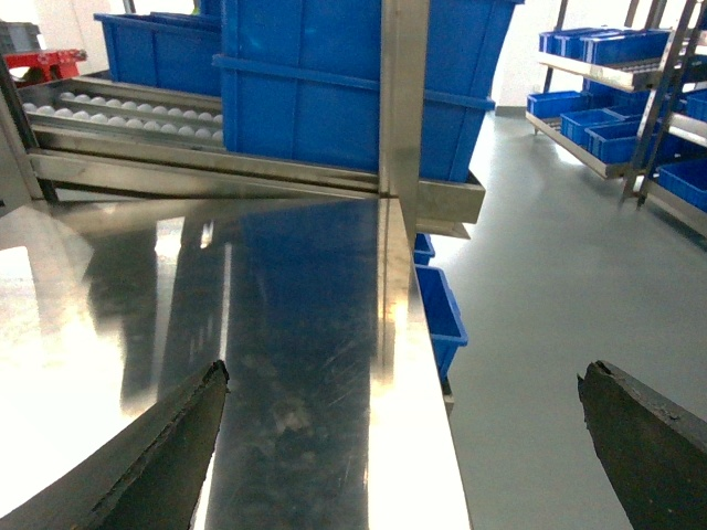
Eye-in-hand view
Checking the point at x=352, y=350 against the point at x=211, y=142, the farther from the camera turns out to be the point at x=211, y=142.
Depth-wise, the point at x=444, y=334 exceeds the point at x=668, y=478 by 113.4 cm.
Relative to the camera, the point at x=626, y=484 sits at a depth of 8.6 cm.
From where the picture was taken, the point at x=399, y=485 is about 29.1 cm away.
